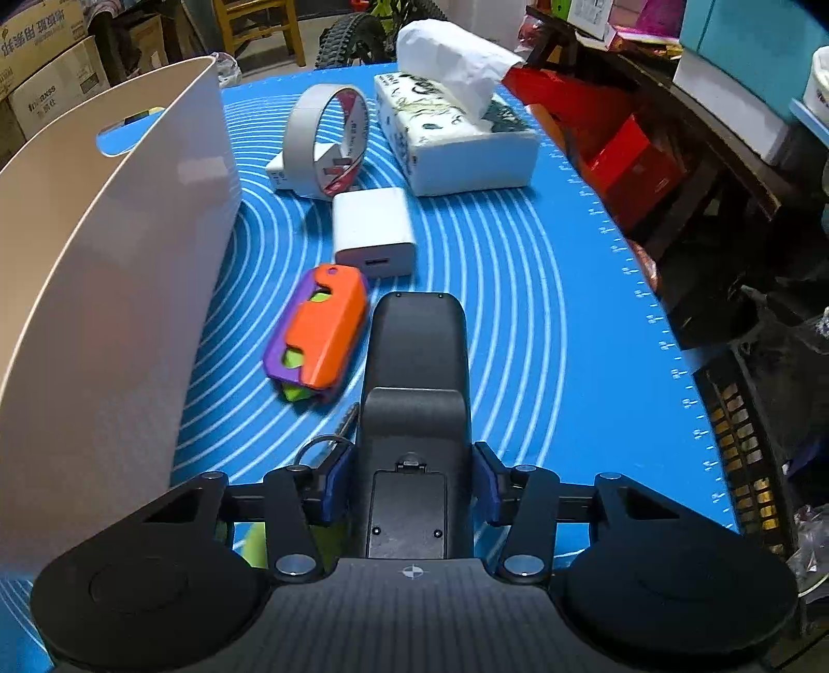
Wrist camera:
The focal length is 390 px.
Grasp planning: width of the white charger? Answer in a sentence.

In reality, the white charger is 0.044 metres wide.

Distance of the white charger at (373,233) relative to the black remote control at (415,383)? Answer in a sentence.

The distance of the black remote control from the white charger is about 0.106 metres.

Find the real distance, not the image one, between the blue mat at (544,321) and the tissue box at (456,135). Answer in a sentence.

A straight line from the blue mat to the tissue box would be 0.131 metres long.

